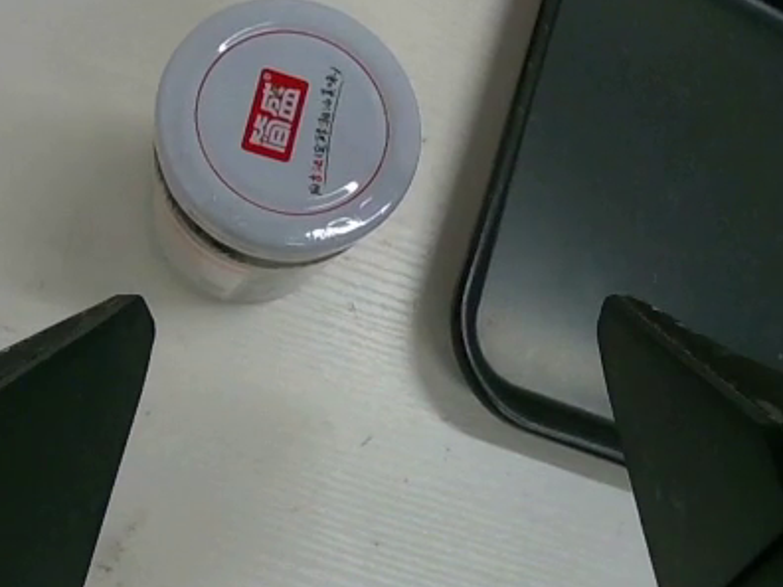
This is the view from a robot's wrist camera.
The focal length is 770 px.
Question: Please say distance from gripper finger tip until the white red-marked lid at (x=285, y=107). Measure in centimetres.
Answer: 5.6

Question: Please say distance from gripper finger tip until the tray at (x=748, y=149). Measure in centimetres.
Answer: 25.1

